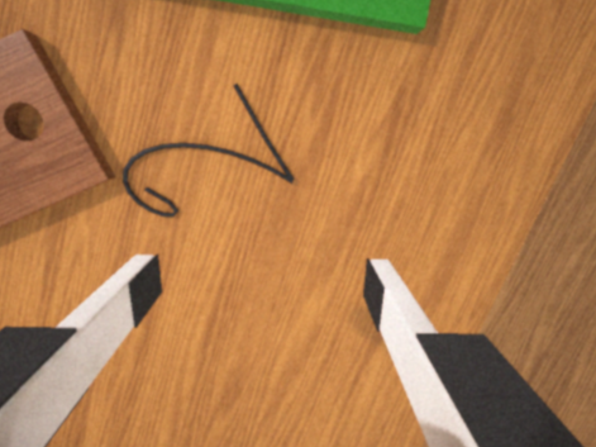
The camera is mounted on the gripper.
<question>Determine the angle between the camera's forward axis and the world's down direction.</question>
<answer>14°</answer>
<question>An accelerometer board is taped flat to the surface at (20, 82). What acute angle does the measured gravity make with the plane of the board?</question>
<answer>90°</answer>
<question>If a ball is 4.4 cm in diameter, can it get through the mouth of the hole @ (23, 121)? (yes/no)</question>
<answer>no</answer>
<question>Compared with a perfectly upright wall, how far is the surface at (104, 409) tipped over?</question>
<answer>90°</answer>
